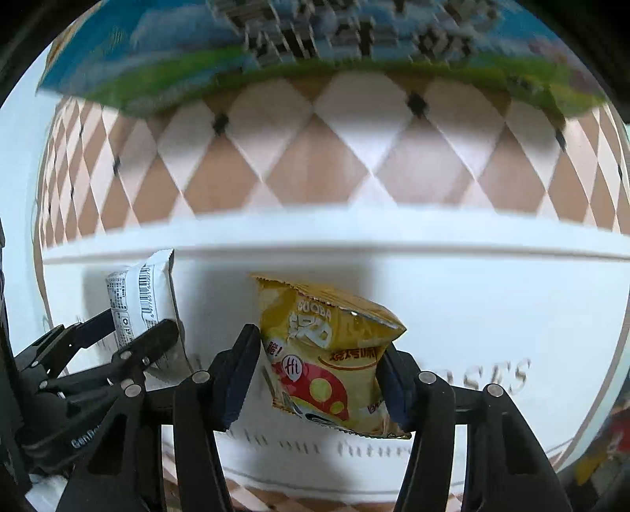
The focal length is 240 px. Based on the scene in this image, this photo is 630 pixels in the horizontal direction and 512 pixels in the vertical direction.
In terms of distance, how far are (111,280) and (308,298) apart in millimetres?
162

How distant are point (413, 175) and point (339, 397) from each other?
106 mm

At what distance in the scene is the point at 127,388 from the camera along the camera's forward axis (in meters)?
0.06

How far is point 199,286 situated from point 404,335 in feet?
0.39

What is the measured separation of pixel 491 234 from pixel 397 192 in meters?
0.06

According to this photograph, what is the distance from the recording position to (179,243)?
13.4 centimetres

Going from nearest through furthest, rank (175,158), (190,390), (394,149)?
(190,390) → (394,149) → (175,158)

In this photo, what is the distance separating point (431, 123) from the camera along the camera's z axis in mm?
99

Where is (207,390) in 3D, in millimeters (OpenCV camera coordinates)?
(-36, 43, 71)

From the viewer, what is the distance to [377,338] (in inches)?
3.42

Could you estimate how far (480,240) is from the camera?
0.340 feet

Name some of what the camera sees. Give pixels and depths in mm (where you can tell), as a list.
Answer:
- yellow snack packet (327, 355): 90 mm
- checked tablecloth (315, 166): 114 mm
- large blue-and-green bag (276, 51)

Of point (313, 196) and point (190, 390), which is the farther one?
point (313, 196)

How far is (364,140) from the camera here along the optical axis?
0.11m

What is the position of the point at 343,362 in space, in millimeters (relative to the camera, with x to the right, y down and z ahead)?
(12, 36, 88)

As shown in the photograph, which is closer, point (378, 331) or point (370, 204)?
point (378, 331)

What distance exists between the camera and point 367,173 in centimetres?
11.0

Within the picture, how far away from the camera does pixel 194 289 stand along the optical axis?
0.14 m
